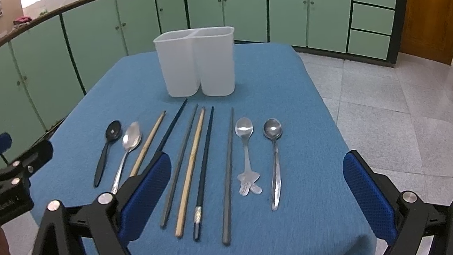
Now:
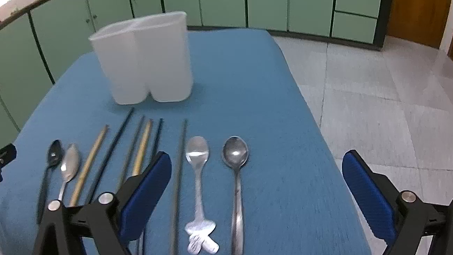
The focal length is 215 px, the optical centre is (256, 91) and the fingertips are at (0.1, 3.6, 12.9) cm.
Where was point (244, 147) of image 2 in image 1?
[279, 125]
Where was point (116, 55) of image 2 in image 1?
[175, 56]
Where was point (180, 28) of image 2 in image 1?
[230, 39]
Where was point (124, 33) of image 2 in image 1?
[185, 39]
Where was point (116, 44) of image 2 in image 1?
[177, 48]
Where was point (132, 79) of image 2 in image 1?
[188, 77]
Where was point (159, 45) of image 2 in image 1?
[214, 52]
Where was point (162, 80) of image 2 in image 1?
[213, 79]
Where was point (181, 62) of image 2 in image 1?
[230, 65]
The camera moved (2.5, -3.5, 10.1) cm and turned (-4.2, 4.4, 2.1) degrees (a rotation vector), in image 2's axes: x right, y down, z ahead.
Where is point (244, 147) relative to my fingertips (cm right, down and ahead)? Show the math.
In image 1: (279, 125)
Lens distortion: small
Corrected for the turn = (279, 125) rotated by (4.2, -4.4, -2.1) degrees = (263, 108)
Shift in y = 108 - 147 = -39 px
Pixels from centre = 108 - 91 = 17 px
Depth = (focal length × move down - pixels from centre × move ahead) / shift = (215 × (-3.5) - 17 × 10.1) / (-39) = (-752.5 - 171.7) / (-39) = -924.2 / (-39) = 23.7 cm
Right of the camera = (x - centre x) × depth / focal length = (244 - 256) × 23.7 / 215 = -1.3 cm
Down from the camera = (y - centre y) × depth / focal length = (147 - 91) × 23.7 / 215 = 6.2 cm
From the fingertips = (right, down, depth) - fingertips = (-1.3, 6.2, 23.7) - (0.1, 3.6, 12.9) = (-1.4, 2.6, 10.8) cm
Would the fingertips close on that exact spot? no
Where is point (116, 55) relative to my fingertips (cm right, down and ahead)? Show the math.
In image 1: (175, 56)
Lens distortion: too large to triangulate
Depth by eye ≈ 25.9 cm
Right of the camera ≈ -20.3 cm
Down from the camera ≈ -5.2 cm
From the fingertips = (right, down, depth) - fingertips = (-20.3, -5.2, 25.9) - (0.1, 3.6, 12.9) = (-20.4, -8.8, 13.0) cm
Would the fingertips close on that exact spot? no
